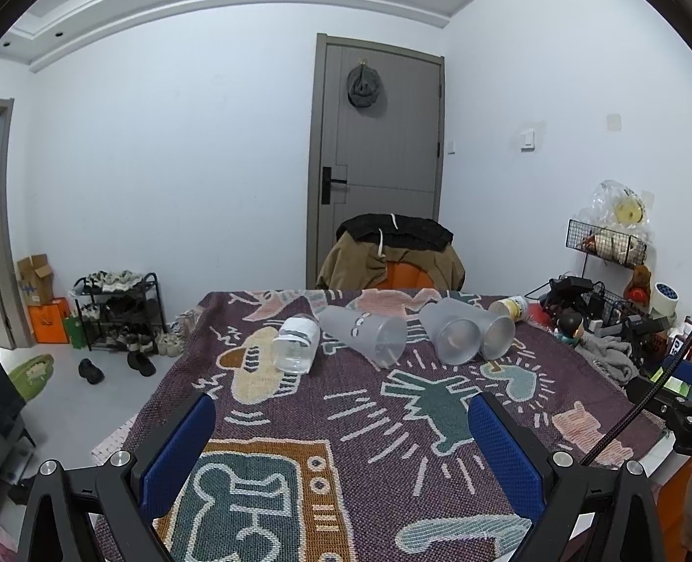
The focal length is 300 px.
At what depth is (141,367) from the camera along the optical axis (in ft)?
4.671

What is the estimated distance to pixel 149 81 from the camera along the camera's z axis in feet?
4.352

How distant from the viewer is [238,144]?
1626 mm

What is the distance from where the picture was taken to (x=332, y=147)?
1738 millimetres

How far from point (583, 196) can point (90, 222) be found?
2.719m

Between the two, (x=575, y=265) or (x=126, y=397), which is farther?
(x=126, y=397)

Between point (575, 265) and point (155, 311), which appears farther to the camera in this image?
point (155, 311)

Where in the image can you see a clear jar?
(296,345)

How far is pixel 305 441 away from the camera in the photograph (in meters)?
0.311

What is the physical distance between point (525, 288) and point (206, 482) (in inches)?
53.58

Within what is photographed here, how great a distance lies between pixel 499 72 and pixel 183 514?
189.5 cm

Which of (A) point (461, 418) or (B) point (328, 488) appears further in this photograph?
(A) point (461, 418)

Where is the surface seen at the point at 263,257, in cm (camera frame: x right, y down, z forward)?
(-52.5, -15.4, 187.8)

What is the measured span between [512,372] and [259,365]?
0.430m

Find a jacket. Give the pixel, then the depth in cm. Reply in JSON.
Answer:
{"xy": [391, 259], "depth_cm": 129.6}

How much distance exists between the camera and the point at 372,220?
1.302 meters

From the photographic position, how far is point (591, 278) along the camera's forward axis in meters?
0.818

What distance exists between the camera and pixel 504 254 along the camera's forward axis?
52.82 inches

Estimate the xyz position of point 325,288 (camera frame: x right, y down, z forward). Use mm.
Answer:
(-87, 32, 1302)
